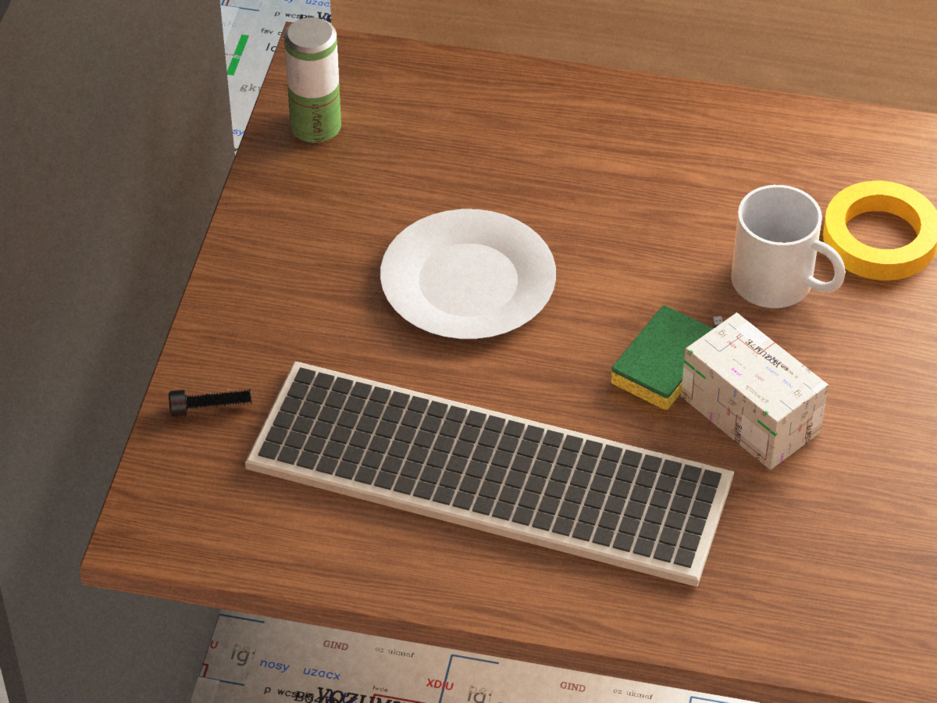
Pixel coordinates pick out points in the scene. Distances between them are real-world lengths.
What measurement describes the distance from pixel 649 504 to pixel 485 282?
320mm

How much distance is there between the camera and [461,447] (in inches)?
94.16

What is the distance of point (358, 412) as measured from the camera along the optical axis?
7.937 feet

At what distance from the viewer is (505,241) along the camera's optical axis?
2573 millimetres

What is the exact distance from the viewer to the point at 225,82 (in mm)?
2894

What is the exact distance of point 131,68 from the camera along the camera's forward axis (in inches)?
99.03

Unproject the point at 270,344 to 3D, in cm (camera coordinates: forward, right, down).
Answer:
(249.7, -19.2, -0.7)

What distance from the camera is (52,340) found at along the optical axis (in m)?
2.399

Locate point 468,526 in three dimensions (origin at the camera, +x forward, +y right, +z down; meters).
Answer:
(2.349, 0.000, 0.159)

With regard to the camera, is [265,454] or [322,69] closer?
[265,454]

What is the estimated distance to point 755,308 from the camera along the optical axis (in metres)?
2.527

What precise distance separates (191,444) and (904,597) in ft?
2.210

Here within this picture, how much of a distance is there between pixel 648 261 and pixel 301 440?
0.414 m

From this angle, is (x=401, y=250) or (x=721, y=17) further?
(x=721, y=17)

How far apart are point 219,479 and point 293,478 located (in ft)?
0.227

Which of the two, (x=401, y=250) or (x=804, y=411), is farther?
(x=401, y=250)

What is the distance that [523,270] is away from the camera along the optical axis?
255.0 centimetres

